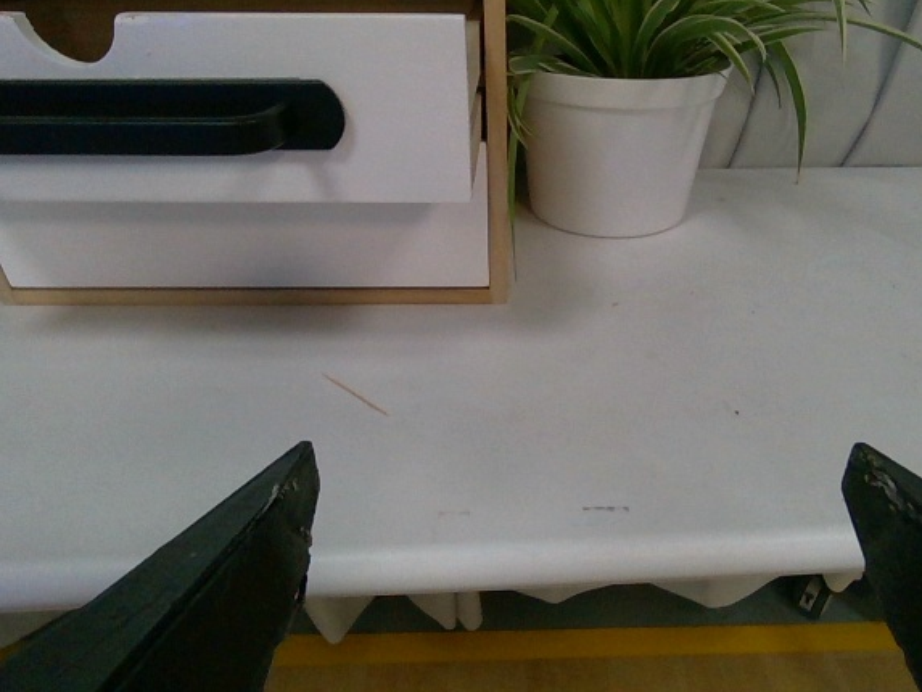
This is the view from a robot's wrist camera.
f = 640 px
[request] Robot, how far are your fingertips from the white potted plant? Measure in cm. Number only.
[reply] 41.8
